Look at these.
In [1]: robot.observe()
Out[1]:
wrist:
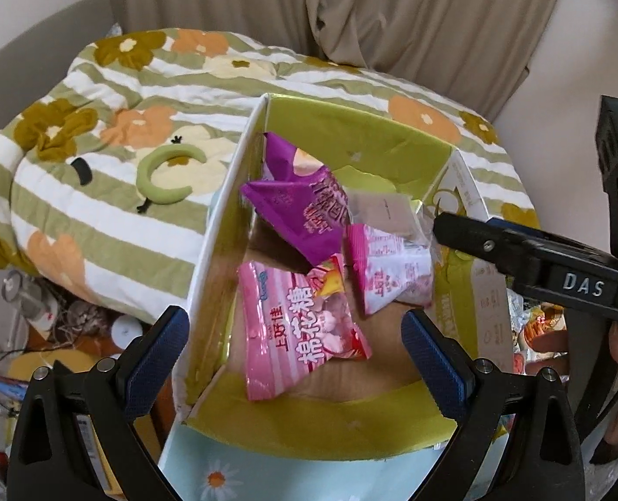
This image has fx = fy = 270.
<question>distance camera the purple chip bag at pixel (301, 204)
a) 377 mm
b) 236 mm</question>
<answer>b</answer>
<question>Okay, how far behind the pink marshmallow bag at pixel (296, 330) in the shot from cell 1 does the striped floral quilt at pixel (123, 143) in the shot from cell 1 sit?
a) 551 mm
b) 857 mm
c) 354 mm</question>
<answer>c</answer>
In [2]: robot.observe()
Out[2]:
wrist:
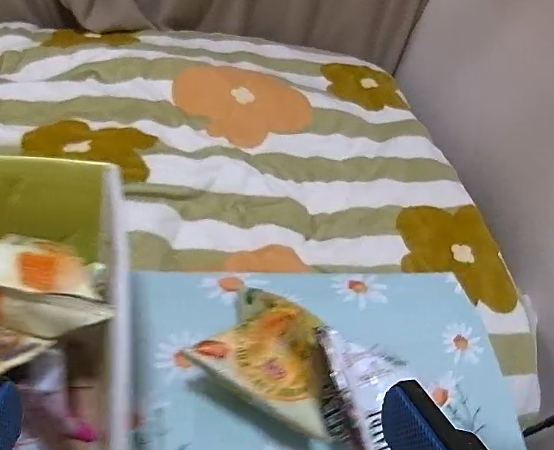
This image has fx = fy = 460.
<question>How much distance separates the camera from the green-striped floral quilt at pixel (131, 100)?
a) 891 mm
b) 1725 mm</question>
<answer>a</answer>
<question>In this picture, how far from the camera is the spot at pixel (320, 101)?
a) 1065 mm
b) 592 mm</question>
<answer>a</answer>
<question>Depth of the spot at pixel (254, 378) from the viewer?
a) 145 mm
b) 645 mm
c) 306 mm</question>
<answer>c</answer>
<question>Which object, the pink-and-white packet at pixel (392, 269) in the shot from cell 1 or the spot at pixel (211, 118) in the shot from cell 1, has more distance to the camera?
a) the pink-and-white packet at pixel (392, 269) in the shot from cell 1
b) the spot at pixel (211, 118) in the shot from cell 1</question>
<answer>b</answer>
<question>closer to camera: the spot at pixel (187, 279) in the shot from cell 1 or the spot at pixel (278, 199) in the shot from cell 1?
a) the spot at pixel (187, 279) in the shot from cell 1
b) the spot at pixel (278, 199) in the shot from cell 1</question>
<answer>b</answer>
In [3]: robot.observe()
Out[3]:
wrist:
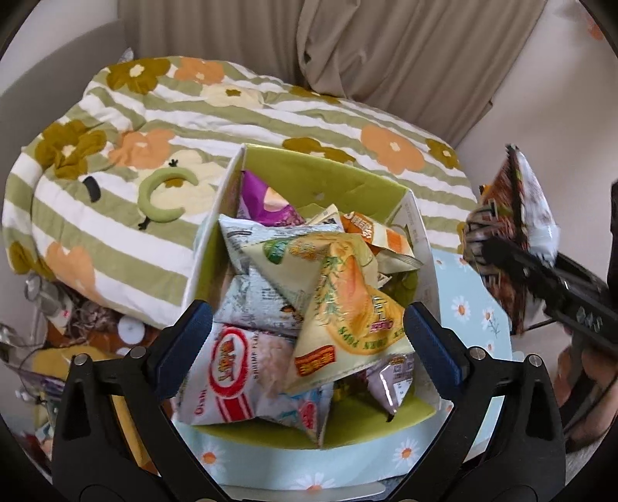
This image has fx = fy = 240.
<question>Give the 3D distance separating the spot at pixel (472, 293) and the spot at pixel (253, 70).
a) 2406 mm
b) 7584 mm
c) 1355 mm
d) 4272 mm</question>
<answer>c</answer>
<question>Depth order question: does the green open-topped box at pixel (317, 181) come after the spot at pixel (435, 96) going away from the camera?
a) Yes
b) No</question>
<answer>b</answer>
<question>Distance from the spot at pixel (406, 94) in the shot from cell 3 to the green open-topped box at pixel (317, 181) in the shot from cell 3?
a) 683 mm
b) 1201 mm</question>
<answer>b</answer>
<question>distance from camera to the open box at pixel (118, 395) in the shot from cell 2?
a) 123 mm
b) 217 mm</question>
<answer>b</answer>
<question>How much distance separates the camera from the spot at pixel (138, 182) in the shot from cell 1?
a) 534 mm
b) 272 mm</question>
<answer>a</answer>
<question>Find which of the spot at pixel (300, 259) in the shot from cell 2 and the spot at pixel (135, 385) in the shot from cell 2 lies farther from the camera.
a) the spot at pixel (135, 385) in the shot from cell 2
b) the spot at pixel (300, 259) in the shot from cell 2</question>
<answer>b</answer>
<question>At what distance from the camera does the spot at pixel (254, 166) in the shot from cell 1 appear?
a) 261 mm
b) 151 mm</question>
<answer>a</answer>
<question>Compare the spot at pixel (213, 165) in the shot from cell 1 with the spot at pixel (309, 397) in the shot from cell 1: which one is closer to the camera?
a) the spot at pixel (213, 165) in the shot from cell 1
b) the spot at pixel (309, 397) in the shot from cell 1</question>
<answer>b</answer>
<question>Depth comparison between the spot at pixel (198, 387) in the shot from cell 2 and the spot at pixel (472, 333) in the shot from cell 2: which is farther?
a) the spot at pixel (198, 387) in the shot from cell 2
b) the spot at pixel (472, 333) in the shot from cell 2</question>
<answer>b</answer>
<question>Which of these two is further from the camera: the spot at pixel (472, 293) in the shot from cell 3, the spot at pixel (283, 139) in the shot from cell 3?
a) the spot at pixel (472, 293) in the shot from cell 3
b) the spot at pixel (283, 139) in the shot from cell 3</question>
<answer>b</answer>
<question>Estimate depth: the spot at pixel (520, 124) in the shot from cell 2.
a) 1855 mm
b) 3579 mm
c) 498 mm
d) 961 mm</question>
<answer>d</answer>
